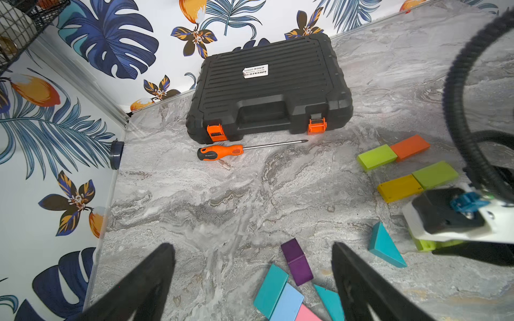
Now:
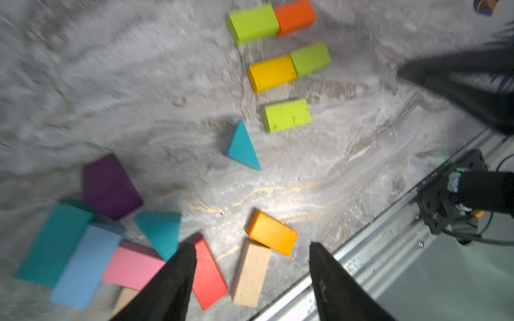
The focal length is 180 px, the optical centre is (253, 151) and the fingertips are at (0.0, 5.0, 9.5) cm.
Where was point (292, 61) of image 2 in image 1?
[415, 178]
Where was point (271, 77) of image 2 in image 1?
[399, 191]
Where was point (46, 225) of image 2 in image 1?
[267, 276]
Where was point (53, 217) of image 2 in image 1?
[270, 273]
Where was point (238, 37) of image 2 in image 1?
[366, 167]
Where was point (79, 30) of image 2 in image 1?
[281, 174]
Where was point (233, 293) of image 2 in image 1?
out of view
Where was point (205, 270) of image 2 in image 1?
out of view
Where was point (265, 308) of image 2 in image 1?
out of view
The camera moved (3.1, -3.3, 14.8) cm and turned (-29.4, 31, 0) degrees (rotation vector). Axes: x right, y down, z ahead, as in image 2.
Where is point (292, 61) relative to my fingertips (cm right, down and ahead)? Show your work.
In image 1: (415, 178)
Lens distortion: small, but non-square pixels can throw off triangulation
Estimated depth: about 23.3 cm
Right of the camera: about 5.1 cm
Down from the camera: about -10.9 cm
Offset = (right, down, depth) - fingertips = (5.1, -10.9, 23.3) - (0.0, 5.0, 9.5) = (5.1, -15.9, 13.8) cm
Between the fingers? no
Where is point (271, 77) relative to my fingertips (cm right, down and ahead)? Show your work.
In image 1: (399, 191)
Lens distortion: small, but non-square pixels can throw off triangulation
Estimated depth: about 22.2 cm
Right of the camera: about 2.2 cm
Down from the camera: about -8.6 cm
Offset = (right, down, depth) - fingertips = (2.2, -8.6, 22.2) - (0.0, 5.0, 9.5) = (2.2, -13.6, 12.7) cm
Between the fingers? no
